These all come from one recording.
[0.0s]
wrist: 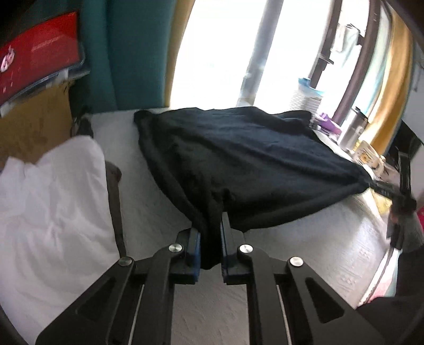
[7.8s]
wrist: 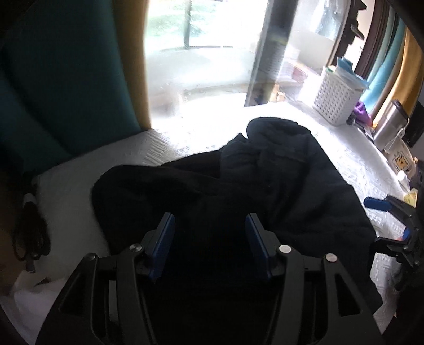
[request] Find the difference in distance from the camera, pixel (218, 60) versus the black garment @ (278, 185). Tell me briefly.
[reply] About 113 mm.
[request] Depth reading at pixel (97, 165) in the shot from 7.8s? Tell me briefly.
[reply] It's roughly 196 mm from the lens.
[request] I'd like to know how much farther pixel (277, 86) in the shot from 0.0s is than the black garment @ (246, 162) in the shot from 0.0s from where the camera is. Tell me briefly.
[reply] Pixel (277, 86) in the shot from 0.0s is 230 mm farther back.
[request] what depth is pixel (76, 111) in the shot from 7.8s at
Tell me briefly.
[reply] 131 mm, roughly.
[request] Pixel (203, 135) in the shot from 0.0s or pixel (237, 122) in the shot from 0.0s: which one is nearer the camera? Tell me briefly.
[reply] Pixel (203, 135) in the shot from 0.0s.
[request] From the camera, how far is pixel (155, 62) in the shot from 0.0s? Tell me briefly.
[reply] 280 mm.
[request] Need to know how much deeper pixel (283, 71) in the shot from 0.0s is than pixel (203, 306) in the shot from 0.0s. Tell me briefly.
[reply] Pixel (283, 71) in the shot from 0.0s sits 363 mm further back.
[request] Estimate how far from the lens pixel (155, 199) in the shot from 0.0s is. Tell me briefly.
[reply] Roughly 212 mm.
